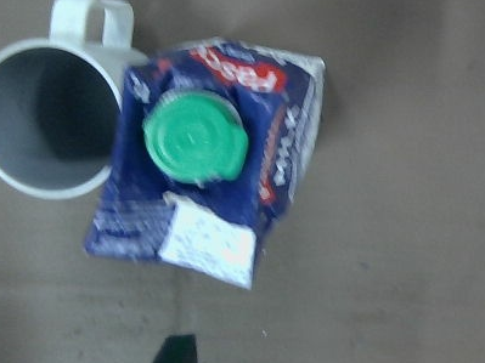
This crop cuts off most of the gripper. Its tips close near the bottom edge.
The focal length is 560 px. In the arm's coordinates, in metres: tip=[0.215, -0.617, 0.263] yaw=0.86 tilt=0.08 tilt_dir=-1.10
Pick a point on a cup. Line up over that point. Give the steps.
Cup: at (39, 119)
Going straight down, the gripper lands at: (348, 165)
Gap right in the picture ≈ -0.189 m
Gap up in the picture ≈ 0.046 m
Picture right, in the arm's axes = (cos(yaw), sin(yaw)) = (cos(0.86), sin(0.86)) = (0.652, 0.758)
Picture up, in the arm's axes = (-sin(yaw), cos(yaw)) = (-0.758, 0.652)
Move = gap right · picture right + gap up · picture up = -0.189 · (0.652, 0.758) + 0.046 · (-0.758, 0.652) = (-0.158, -0.113) m
Goal = tip + move = (0.215, -0.617) + (-0.158, -0.113) = (0.057, -0.730) m
Distance to move = √((-0.158)² + (-0.113)²) = 0.194 m
Lined up before the move (within 0.02 m)? 0.194 ≥ 0.02, so no
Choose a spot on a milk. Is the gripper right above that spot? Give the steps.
Milk: at (210, 157)
Going straight down, the gripper lands at: (348, 165)
Gap right in the picture ≈ -0.058 m
Gap up in the picture ≈ 0.043 m
Picture right, in the arm's axes = (cos(yaw), sin(yaw)) = (cos(0.86), sin(0.86)) = (0.652, 0.758)
Picture up, in the arm's axes = (-sin(yaw), cos(yaw)) = (-0.758, 0.652)
Move = gap right · picture right + gap up · picture up = -0.058 · (0.652, 0.758) + 0.043 · (-0.758, 0.652) = (-0.070, -0.016) m
Goal = tip + move = (0.215, -0.617) + (-0.070, -0.016) = (0.145, -0.633) m
Distance to move = √((-0.070)² + (-0.016)²) = 0.072 m
Lined up (within 0.02 m)? 0.072 ≥ 0.02, so no
